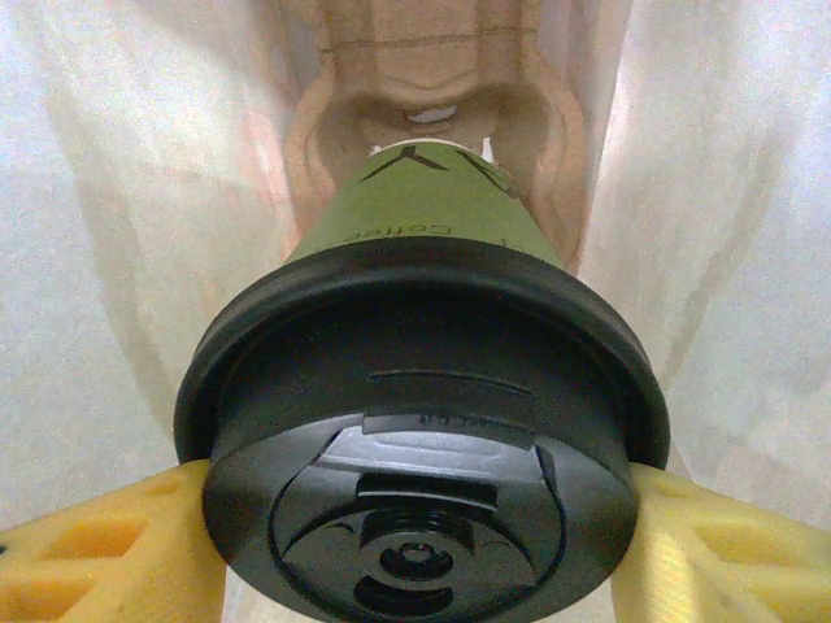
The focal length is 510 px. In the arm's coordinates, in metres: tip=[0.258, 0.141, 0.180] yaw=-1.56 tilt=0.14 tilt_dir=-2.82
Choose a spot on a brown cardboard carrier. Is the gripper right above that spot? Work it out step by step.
Brown cardboard carrier: pixel (427, 78)
Where the gripper would land: (420, 494)
Offset right in the image ≈ 0.009 m
Offset up in the image ≈ 0.049 m
Image right, in the arm's axes = (cos(yaw), sin(yaw)) = (cos(-1.56), sin(-1.56)) = (0.011, -1.000)
Image up, in the arm's axes = (-sin(yaw), cos(yaw)) = (1.000, 0.011)
Move = offset right * image right + offset up * image up = 0.009 * (0.011, -1.000) + 0.049 * (1.000, 0.011) = (0.049, -0.008) m
Goal = tip + move = (0.258, 0.141) + (0.049, -0.008) = (0.307, 0.133) m
Length of the move = sqrt(0.049^2 + (-0.008)^2) = 0.050 m
Lined up (within 0.02 m)? 0.050 >= 0.02, so no
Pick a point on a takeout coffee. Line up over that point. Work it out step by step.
Takeout coffee: pixel (421, 443)
Where the gripper would land: (420, 494)
Offset right in the image ≈ -0.001 m
Offset up in the image ≈ 0.030 m
Image right, in the arm's axes = (cos(yaw), sin(yaw)) = (cos(-1.56), sin(-1.56)) = (0.011, -1.000)
Image up, in the arm's axes = (-sin(yaw), cos(yaw)) = (1.000, 0.011)
Move = offset right * image right + offset up * image up = -0.001 * (0.011, -1.000) + 0.030 * (1.000, 0.011) = (0.030, 0.001) m
Goal = tip + move = (0.258, 0.141) + (0.030, 0.001) = (0.288, 0.142) m
Length of the move = sqrt(0.030^2 + 0.001^2) = 0.030 m
Already lined up (within 0.02 m)? 0.030 >= 0.02, so no
